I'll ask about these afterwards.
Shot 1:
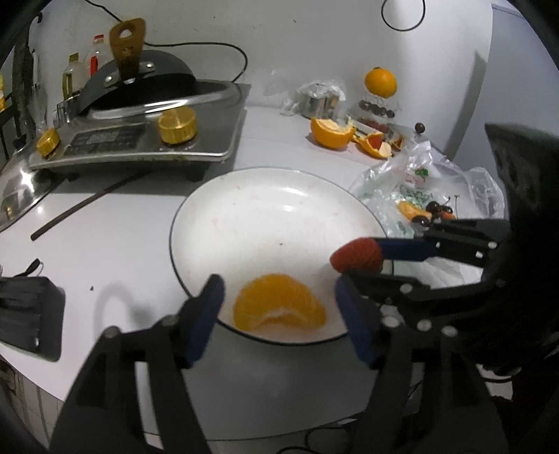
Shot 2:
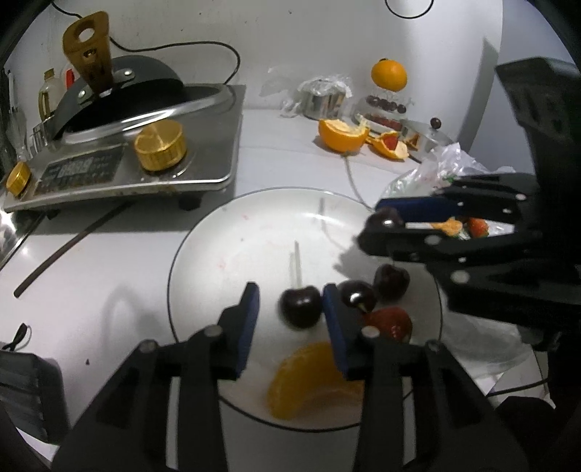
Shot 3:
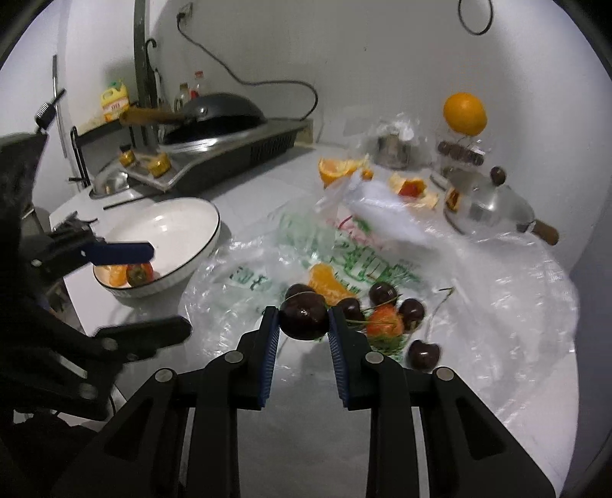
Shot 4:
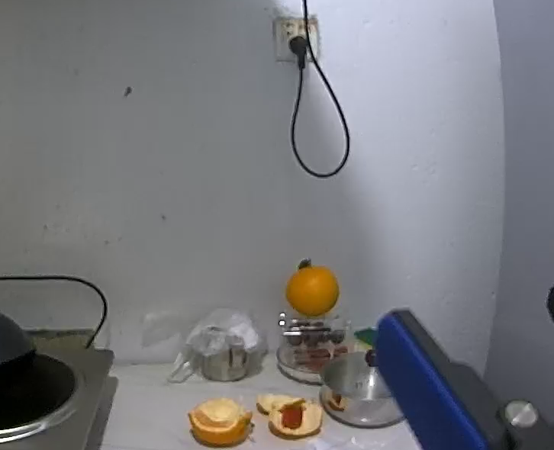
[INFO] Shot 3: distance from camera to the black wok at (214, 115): 461 millimeters
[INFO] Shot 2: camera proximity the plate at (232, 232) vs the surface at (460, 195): the surface at (460, 195)
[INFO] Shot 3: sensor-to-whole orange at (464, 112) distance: 303 millimeters
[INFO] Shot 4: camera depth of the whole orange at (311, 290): 803 millimeters
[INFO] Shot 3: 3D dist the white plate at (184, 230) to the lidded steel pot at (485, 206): 421 millimeters
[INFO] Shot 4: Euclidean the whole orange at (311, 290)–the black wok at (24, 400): 492 millimeters
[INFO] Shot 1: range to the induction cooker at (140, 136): 179 millimeters
